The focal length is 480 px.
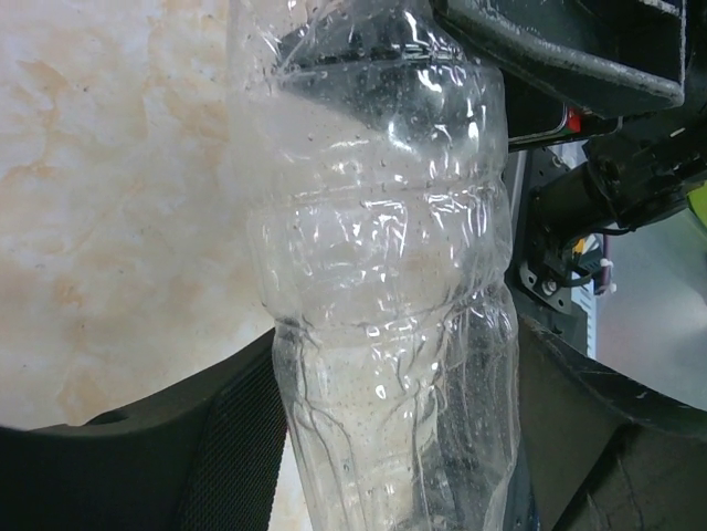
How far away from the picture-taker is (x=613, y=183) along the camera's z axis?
35.7 centimetres

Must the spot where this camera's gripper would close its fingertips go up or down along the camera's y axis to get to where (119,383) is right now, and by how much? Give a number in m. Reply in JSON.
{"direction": "down", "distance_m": 0.032}

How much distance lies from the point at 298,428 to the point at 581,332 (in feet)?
1.27

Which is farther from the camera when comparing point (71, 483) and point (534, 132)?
point (534, 132)

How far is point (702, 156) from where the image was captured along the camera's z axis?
23.3 centimetres

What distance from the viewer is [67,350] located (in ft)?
0.70

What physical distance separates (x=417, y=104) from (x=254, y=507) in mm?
89

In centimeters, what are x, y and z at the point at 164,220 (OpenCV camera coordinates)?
(-9.7, -2.3, 25.8)

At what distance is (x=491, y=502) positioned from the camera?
0.10m

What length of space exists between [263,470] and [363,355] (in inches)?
1.59

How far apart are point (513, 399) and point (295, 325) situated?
55mm

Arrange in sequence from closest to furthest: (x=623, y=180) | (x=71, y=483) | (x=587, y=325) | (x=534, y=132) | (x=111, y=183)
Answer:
(x=71, y=483) → (x=534, y=132) → (x=111, y=183) → (x=623, y=180) → (x=587, y=325)

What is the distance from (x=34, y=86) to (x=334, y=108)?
9.03 inches

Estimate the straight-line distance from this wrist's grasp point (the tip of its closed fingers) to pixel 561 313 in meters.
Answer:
0.31

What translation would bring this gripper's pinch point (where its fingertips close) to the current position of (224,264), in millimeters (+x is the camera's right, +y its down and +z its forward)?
(-85, -20, 119)

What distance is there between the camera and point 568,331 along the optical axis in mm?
407

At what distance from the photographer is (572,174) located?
407 mm

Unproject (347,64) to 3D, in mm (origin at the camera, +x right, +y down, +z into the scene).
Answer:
(-1, -36, 86)

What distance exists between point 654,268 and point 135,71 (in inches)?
23.38

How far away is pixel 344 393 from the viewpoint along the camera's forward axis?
0.09 metres

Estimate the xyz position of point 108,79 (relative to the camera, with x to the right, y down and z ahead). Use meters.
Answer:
(-0.131, -0.100, 0.271)

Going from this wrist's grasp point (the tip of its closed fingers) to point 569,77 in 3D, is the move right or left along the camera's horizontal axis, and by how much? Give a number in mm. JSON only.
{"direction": "right", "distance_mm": 33}

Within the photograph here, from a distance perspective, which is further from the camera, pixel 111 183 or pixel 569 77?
pixel 111 183

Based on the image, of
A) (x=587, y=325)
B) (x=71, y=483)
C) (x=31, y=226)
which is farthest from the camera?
(x=587, y=325)

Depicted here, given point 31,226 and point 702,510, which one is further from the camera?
point 31,226

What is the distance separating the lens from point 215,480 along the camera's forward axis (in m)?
0.08

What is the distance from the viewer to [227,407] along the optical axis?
8.7cm
